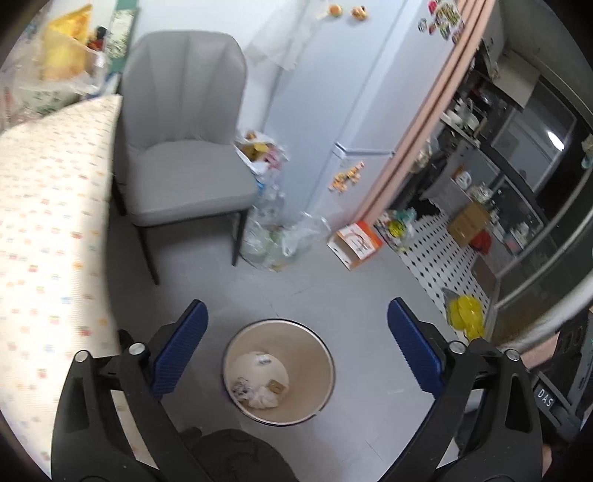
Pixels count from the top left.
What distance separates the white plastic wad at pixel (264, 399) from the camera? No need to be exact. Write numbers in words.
five hundred thirty-one millimetres

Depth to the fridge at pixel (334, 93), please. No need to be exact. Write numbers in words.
seven hundred thirty-five millimetres

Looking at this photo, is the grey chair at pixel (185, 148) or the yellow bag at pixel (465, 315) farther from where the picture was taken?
the yellow bag

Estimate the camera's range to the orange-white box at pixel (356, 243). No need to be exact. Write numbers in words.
one thousand two hundred twenty millimetres

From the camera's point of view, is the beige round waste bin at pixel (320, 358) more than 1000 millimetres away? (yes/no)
no

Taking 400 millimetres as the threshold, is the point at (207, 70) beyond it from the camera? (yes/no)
yes

